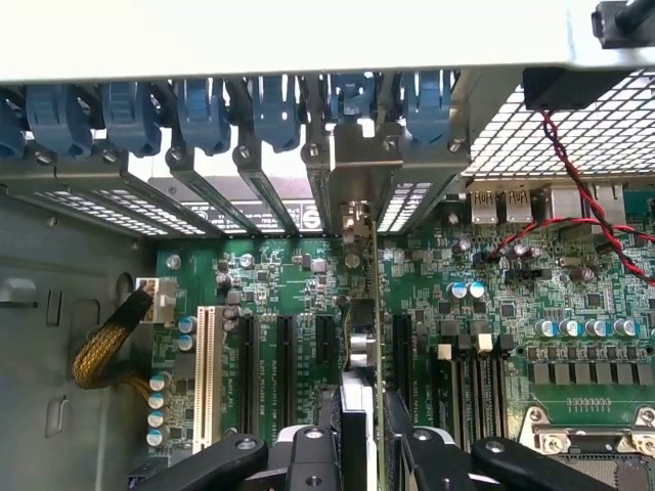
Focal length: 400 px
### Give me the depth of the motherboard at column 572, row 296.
about 8.4 in

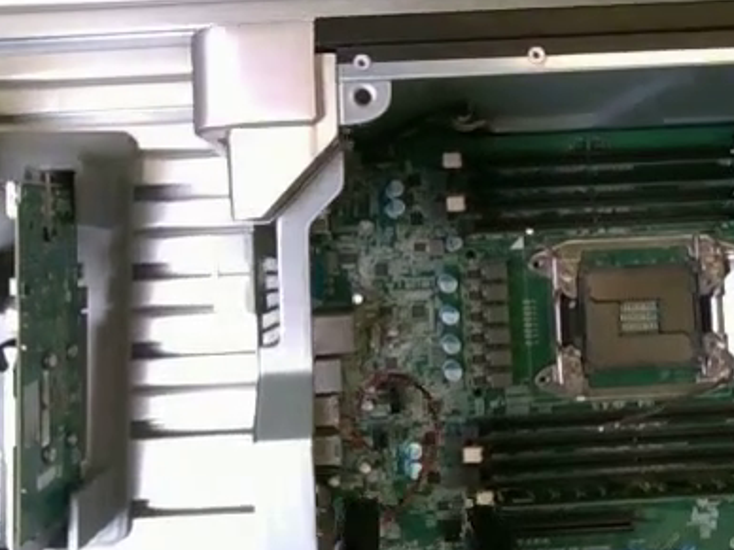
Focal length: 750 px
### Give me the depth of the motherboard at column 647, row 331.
about 14.1 in

